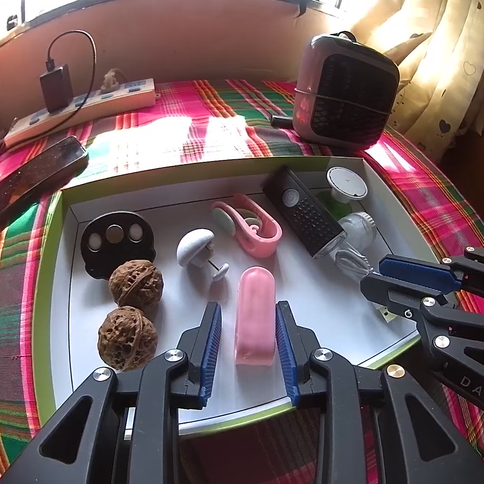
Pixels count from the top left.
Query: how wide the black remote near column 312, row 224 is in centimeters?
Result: That'd be about 2.6 centimeters.
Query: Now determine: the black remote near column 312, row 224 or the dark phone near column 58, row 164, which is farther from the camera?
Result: The dark phone is the farther one.
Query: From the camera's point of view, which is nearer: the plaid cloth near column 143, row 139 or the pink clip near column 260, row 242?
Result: The nearer one is the pink clip.
